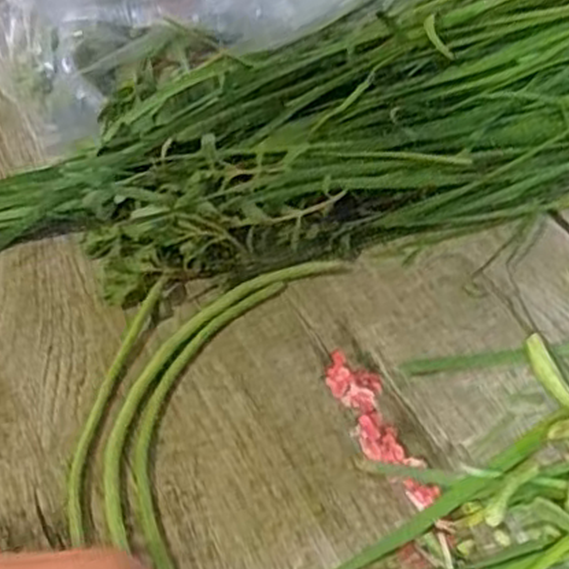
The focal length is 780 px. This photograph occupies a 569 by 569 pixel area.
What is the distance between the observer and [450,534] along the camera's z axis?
0.331m

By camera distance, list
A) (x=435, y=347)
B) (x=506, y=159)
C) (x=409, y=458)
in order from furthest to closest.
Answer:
(x=506, y=159) > (x=435, y=347) > (x=409, y=458)

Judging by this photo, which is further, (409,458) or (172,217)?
(172,217)

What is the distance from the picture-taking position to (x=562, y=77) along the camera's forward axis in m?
0.446

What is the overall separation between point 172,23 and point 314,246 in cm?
15.6

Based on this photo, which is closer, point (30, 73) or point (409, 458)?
point (409, 458)

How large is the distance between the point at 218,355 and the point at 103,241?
0.095 metres

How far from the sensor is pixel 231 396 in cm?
37.3

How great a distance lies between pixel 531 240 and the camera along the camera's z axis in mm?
426

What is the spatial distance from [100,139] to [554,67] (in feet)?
0.852

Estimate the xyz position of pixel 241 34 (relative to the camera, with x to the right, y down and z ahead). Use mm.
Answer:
(-26, -149, 462)

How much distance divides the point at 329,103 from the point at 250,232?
94mm

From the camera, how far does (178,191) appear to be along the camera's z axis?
0.406m

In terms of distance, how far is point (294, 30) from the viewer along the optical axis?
46.6cm

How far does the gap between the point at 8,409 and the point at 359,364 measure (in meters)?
0.171

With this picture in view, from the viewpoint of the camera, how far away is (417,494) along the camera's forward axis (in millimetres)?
343

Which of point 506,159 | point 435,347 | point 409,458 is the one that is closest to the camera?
point 409,458

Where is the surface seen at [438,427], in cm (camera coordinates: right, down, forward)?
(6.9, 6.5, 36.3)

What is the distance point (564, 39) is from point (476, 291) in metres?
0.163

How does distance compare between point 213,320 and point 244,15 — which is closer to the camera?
point 213,320

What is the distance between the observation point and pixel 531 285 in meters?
0.409

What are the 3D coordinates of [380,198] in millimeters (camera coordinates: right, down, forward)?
(51, -47, 422)

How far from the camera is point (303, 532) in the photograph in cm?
33.4
